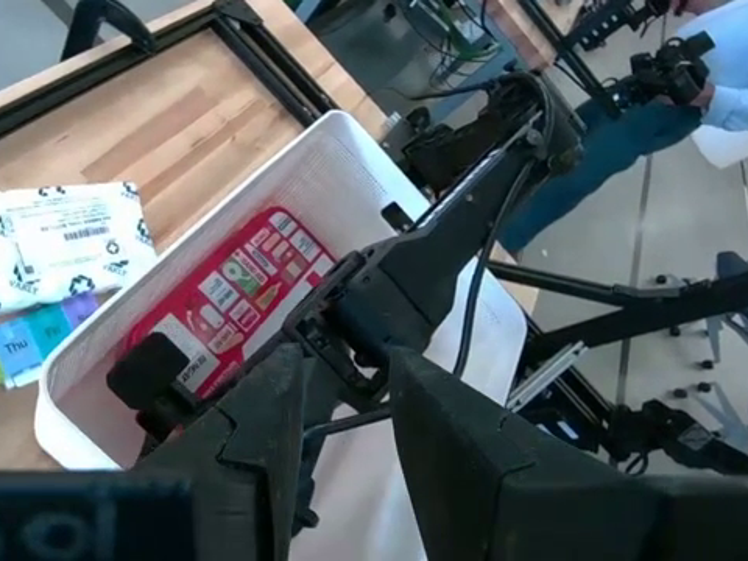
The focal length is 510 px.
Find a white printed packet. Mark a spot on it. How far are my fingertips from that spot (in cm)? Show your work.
Where the fingertips would meet: pixel (354, 372), depth: about 11.0 cm
White printed packet: pixel (45, 243), depth: about 45.7 cm
Ahead = object depth - fingertip depth = 45.7 - 11.0 = 34.7 cm
Right of the fingertips: about -24.8 cm
Down from the fingertips: about -5.6 cm
Straight-line distance = sqrt(ahead^2 + right^2 + down^2) = sqrt(34.7^2 + (-24.8)^2 + (-5.6)^2) = 43.0 cm
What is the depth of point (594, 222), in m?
3.167
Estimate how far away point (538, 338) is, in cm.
81.6
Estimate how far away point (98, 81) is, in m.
0.591
